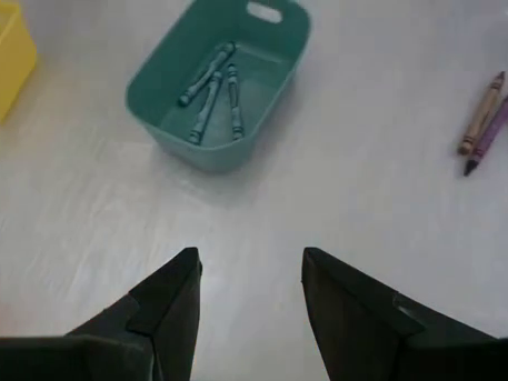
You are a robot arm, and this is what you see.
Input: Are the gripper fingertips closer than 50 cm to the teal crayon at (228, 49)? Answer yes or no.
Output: yes
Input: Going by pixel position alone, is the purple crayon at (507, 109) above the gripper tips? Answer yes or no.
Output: yes
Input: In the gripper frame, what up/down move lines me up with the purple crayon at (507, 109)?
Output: up by 2.8 cm
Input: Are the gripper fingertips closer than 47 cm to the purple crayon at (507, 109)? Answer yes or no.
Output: yes
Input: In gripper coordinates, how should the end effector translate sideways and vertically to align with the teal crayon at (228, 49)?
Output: left by 0.1 cm, up by 7.8 cm
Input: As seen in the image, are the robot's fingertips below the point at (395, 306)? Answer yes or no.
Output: no
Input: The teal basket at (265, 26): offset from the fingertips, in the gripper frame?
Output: right by 3.2 cm, up by 9.6 cm, forward by 26.3 cm
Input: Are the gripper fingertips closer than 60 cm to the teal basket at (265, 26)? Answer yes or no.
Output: yes
